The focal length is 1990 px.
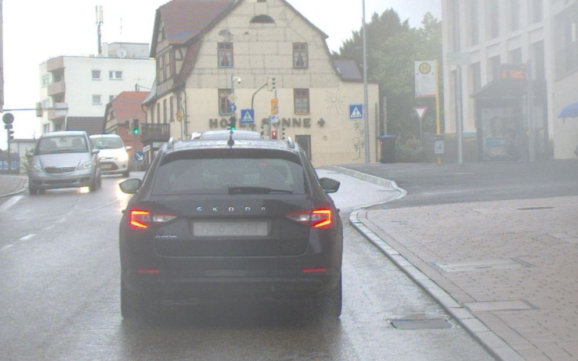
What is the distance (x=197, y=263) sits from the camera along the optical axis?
14795mm

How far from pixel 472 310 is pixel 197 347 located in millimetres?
3049

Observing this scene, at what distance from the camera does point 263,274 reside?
14767 millimetres

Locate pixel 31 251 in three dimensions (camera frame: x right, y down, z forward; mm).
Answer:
(-3421, 928, 26433)

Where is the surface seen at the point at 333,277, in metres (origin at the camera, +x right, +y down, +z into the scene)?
(0.33, 0.72, 14.86)

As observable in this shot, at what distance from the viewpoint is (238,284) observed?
48.3ft

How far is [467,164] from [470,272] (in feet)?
140

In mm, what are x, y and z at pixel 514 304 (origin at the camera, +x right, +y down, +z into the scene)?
(1921, 1058, 17008)

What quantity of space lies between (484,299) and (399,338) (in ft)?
9.54

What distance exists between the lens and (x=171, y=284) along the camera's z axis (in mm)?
14821

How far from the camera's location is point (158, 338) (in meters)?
14.6

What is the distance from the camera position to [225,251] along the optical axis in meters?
14.8

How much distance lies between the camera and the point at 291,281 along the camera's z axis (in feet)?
48.6

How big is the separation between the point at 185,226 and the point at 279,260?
2.46 ft

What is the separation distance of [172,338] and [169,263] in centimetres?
56

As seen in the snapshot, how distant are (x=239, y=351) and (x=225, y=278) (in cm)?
76

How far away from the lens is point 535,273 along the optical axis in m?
20.1

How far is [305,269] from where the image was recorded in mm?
14745
